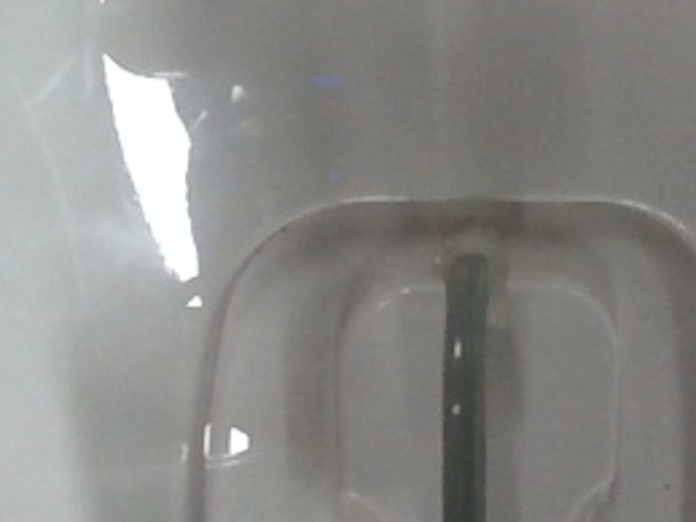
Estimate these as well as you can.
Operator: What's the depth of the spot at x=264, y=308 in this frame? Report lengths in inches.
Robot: 7.7 in
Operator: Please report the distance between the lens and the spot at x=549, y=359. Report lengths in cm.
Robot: 19.6 cm
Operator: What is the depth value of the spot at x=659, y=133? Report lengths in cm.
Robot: 18.5 cm
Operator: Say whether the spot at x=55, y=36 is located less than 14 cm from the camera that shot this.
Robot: no
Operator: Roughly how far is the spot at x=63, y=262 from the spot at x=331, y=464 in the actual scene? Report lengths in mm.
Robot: 60 mm
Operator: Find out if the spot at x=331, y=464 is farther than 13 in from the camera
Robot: no
